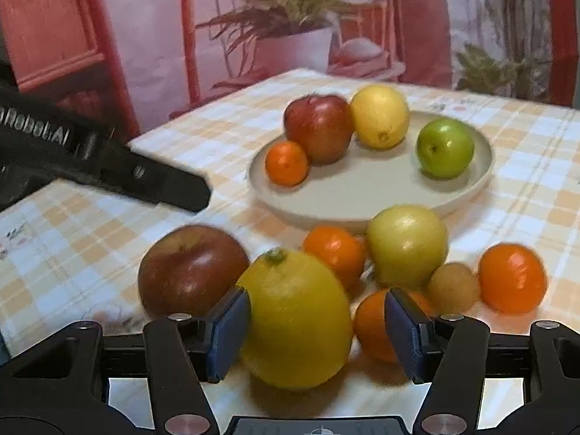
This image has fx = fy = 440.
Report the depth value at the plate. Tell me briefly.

Approximately 0.335 meters.

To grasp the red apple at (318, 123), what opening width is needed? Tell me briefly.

Around 0.057 meters across.

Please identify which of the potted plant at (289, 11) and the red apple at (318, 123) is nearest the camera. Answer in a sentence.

The nearer one is the red apple.

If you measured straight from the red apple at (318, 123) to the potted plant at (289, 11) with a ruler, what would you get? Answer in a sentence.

My estimate is 0.476 meters.

